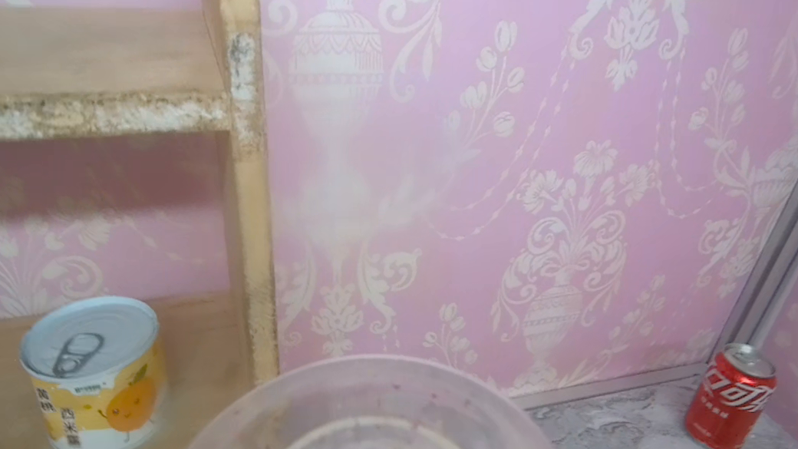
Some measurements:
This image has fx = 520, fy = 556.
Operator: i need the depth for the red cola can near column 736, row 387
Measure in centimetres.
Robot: 58.0 centimetres
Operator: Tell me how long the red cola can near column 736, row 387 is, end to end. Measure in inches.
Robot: 4.8 inches
